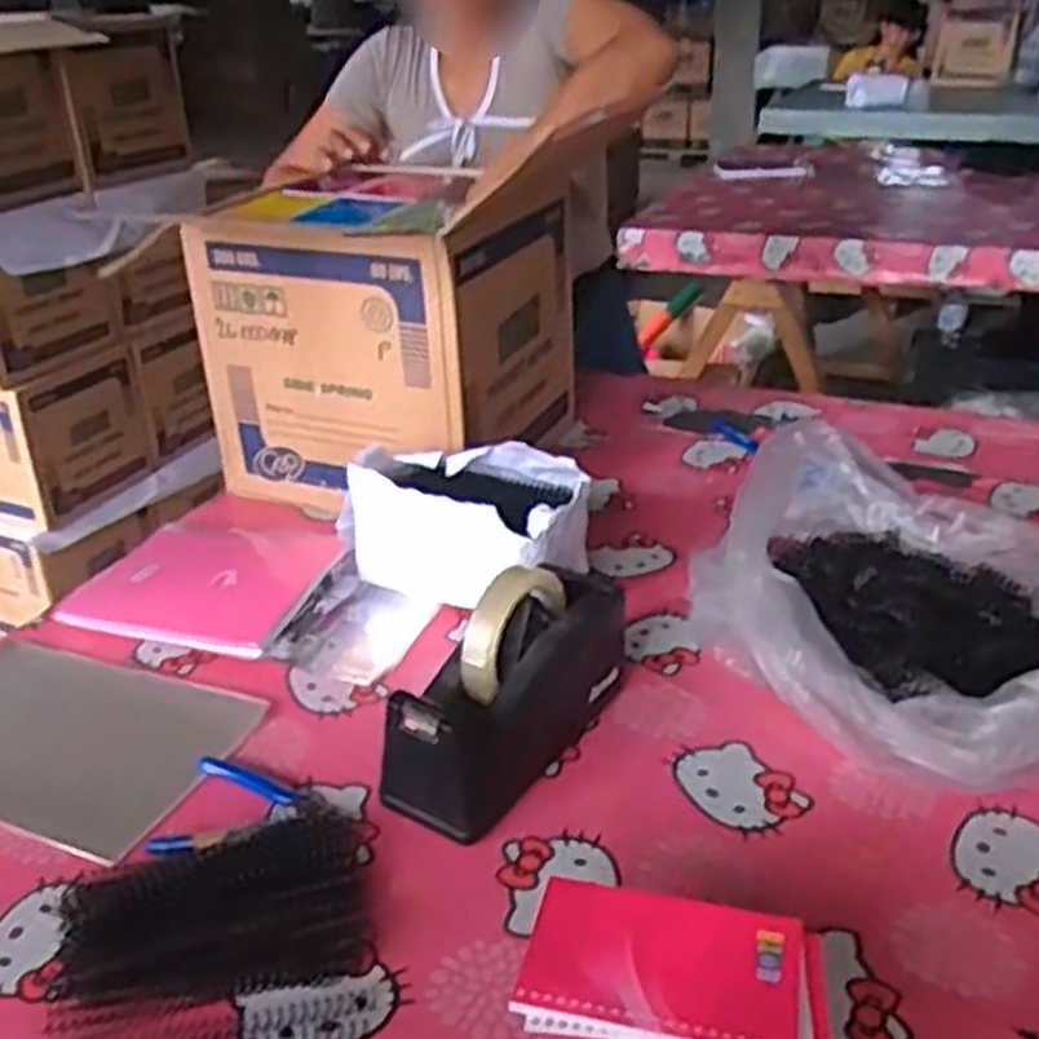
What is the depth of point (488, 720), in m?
0.661
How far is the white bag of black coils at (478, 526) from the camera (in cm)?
89.4
